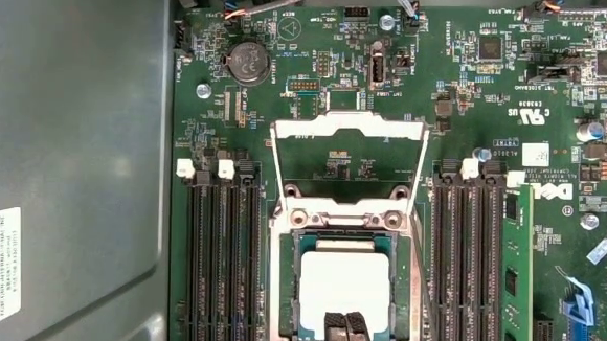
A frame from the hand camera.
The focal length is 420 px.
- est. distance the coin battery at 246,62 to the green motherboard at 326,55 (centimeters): 4.1
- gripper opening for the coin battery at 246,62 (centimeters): 2.3
